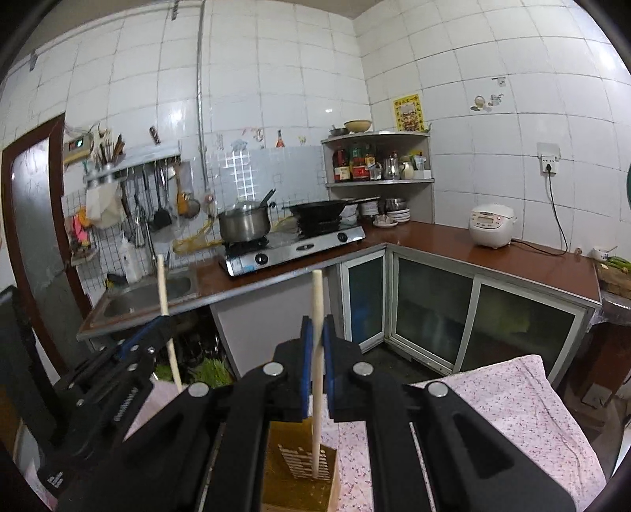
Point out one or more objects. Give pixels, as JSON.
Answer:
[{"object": "yellow holder", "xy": [299, 468]}]

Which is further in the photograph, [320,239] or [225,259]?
[320,239]

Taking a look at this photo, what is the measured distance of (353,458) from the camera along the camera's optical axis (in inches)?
10.13

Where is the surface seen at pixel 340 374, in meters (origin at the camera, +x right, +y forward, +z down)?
(0.009, 0.077, 0.040)

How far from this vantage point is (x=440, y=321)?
110.4 centimetres

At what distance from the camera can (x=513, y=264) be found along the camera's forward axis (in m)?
0.766

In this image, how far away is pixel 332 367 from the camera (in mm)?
80

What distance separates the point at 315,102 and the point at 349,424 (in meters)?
1.797

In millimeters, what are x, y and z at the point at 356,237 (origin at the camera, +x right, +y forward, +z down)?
(206, 1227, -106)

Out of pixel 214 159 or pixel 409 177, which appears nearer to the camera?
pixel 214 159

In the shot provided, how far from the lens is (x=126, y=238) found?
1033mm

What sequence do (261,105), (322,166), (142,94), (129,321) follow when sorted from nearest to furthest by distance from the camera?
(129,321) < (142,94) < (261,105) < (322,166)

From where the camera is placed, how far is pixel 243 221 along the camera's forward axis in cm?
102.7

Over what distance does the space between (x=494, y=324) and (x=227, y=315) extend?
3.698 feet

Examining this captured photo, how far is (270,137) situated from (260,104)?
0.239m

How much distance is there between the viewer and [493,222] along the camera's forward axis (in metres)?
0.891

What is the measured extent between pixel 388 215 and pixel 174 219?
1378mm

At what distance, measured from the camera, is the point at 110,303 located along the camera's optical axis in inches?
32.07
